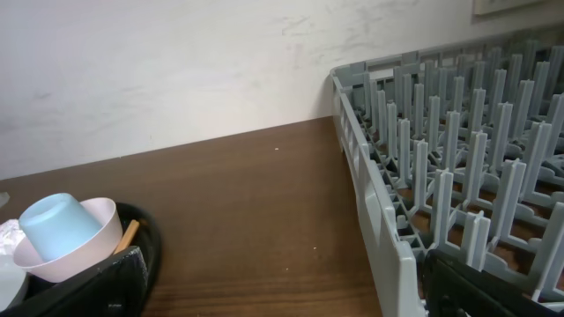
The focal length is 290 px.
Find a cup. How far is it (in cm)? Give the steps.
Position in the image: (59, 224)
Opposite edges: (42, 199), (75, 248)
Size in the image = √((75 − 42)² + (248 − 199)²) = 59 px
Real size ≈ 7.1 cm
Distance = focal length × real size ÷ size in the image = 290 × 7.1 ÷ 59 = 34.9 cm
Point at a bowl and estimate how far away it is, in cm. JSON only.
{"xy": [55, 269], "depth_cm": 31.4}
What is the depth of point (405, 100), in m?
0.55
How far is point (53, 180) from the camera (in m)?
0.64
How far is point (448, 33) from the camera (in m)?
0.53
